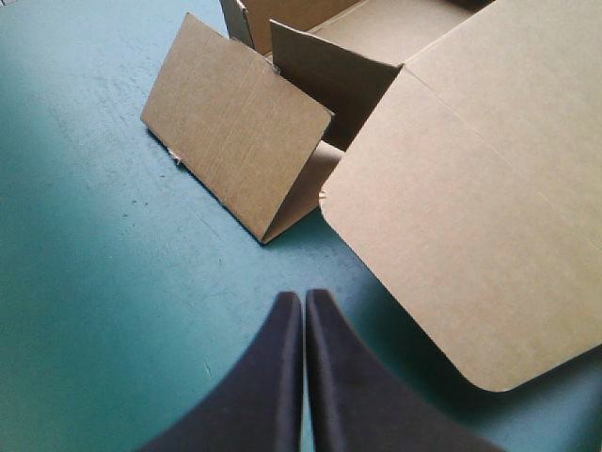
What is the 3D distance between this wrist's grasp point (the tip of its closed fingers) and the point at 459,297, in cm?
9.6

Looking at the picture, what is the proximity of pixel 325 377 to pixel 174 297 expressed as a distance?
23.6cm

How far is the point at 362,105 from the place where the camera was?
29.5cm

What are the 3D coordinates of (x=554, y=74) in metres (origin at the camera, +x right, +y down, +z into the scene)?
(0.098, -0.049, 0.179)

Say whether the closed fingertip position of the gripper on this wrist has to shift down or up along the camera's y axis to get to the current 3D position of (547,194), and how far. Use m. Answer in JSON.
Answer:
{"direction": "up", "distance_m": 0.035}

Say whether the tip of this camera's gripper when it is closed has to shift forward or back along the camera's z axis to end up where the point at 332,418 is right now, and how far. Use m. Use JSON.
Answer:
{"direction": "back", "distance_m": 0.055}

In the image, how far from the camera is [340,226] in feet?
0.717

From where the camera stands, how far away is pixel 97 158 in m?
0.389

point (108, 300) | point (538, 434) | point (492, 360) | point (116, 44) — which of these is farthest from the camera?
point (116, 44)

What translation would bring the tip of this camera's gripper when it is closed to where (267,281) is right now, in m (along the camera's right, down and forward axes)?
(-0.021, 0.019, 0.177)

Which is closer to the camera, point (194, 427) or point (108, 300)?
point (194, 427)

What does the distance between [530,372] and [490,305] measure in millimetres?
28

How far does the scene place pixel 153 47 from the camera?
0.495 m

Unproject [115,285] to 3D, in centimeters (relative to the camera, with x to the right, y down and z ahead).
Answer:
(-11.9, 5.4, 30.7)

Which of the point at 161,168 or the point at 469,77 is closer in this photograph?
the point at 469,77

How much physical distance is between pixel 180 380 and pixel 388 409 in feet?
0.726

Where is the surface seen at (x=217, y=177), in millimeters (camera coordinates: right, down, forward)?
(-59, -19, 344)

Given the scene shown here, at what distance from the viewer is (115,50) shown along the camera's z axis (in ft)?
1.634

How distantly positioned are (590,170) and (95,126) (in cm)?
38.2

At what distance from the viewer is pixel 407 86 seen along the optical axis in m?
0.207

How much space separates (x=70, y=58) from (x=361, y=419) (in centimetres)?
53.0

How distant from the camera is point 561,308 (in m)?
0.174

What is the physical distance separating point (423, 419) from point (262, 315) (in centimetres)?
22.4

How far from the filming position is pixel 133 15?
0.543 meters

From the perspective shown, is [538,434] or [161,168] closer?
[538,434]

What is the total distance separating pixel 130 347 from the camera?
27.8 centimetres

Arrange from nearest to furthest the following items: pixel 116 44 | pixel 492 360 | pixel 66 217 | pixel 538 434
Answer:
pixel 492 360 → pixel 538 434 → pixel 66 217 → pixel 116 44
